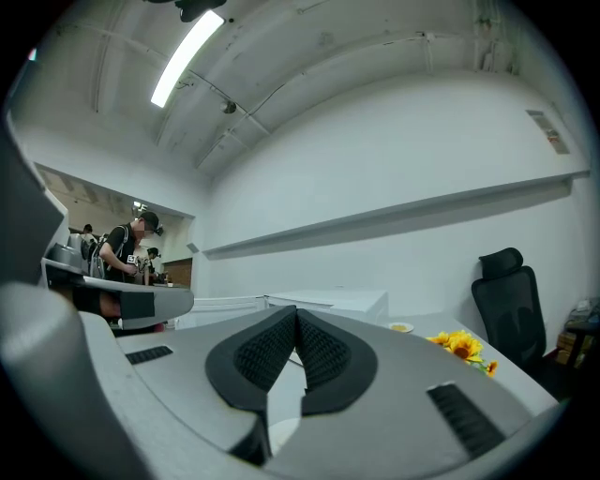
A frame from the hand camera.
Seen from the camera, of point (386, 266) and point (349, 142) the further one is point (349, 142).
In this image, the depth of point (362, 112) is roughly 1036 mm.
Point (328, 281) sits 1113 mm from the camera.
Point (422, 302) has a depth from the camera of 710 mm.
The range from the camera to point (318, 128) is 1301 mm.
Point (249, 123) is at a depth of 1655 mm.
